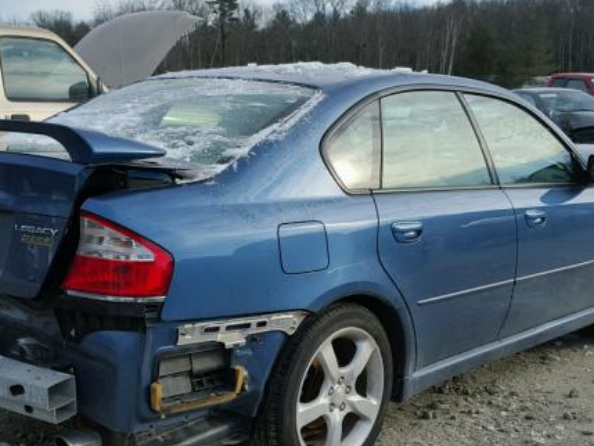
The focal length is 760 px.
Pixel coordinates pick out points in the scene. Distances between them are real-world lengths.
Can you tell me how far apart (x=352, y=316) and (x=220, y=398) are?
61cm

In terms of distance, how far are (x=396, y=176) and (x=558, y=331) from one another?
1.54 m

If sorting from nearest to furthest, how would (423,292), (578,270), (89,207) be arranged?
(89,207) → (423,292) → (578,270)

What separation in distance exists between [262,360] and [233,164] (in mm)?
684

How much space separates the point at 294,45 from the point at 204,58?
1354 cm

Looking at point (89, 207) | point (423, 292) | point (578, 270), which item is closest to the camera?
point (89, 207)

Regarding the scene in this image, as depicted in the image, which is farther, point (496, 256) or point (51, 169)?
point (496, 256)

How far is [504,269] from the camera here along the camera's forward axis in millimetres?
3487

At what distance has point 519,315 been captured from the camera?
3.70m

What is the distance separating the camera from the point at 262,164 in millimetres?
2690

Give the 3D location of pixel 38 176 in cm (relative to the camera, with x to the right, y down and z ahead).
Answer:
(-83, -15, 243)

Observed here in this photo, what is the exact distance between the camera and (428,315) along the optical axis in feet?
10.3

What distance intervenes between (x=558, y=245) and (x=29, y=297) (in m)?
2.56

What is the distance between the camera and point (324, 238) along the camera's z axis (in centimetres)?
269

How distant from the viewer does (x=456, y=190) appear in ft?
11.0

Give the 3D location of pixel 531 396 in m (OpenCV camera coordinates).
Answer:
(1.17, 0.87, 3.86)

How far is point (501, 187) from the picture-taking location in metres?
3.61

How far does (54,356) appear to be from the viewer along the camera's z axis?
249 cm

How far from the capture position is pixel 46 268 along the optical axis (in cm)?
242

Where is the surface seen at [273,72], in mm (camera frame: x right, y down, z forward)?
(-107, -679, 3443)

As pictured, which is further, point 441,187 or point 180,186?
point 441,187

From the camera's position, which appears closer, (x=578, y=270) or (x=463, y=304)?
(x=463, y=304)

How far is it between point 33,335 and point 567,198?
271 cm
